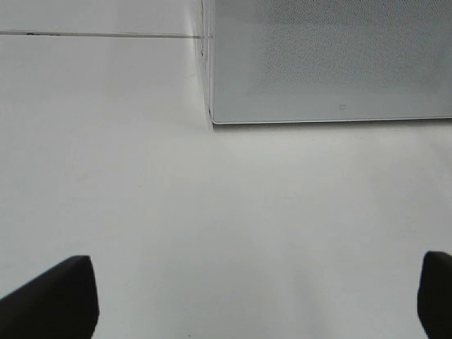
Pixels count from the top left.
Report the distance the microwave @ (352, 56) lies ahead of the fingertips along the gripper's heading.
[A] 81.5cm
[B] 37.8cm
B

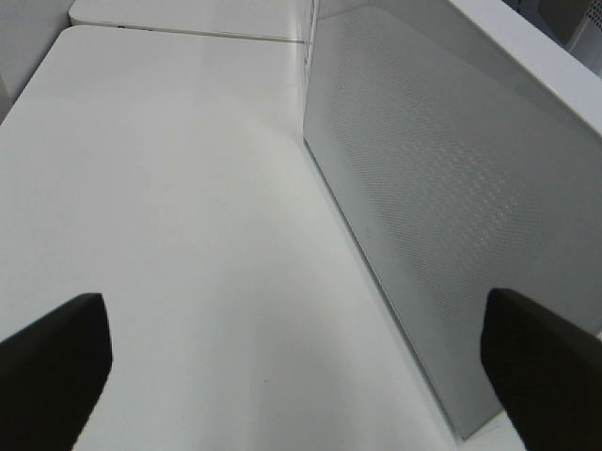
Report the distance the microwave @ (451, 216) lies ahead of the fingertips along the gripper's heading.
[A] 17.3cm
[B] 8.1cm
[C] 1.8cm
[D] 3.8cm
A

